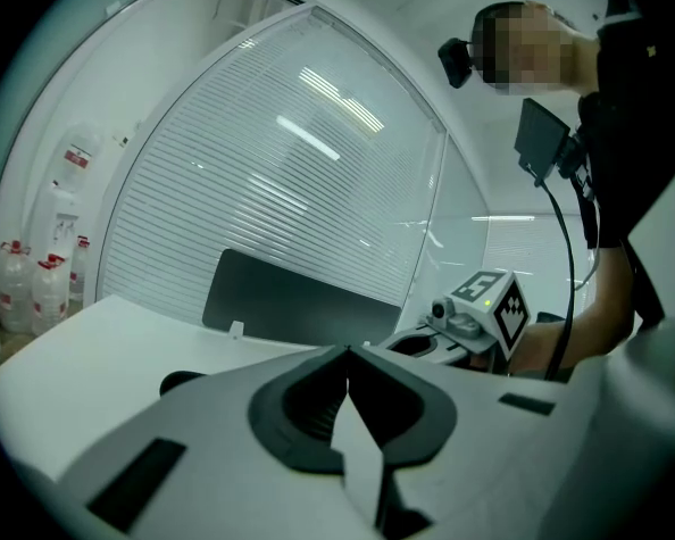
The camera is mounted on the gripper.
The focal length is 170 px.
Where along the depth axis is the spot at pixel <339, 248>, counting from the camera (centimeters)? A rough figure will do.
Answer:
56
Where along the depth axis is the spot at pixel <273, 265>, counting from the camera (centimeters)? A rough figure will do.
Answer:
45
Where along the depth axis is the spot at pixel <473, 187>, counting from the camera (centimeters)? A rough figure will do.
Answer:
103
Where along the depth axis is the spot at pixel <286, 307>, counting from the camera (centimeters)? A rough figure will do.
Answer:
48
